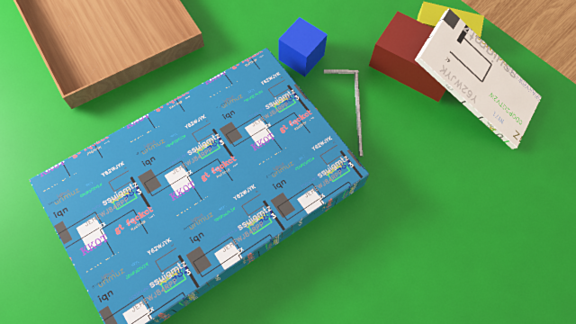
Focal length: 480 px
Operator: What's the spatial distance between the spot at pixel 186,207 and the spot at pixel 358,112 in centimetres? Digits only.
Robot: 16.5
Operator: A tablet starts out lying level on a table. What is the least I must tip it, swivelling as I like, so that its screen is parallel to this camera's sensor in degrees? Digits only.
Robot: 23
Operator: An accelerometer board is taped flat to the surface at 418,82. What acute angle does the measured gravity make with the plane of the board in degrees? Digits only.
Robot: 0
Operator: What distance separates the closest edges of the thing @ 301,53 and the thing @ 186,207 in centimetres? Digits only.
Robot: 1.1
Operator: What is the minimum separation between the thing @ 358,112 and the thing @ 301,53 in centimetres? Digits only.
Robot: 0.9
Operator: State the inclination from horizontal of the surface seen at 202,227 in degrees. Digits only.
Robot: 0
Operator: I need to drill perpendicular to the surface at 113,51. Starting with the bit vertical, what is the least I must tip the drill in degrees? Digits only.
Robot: 0
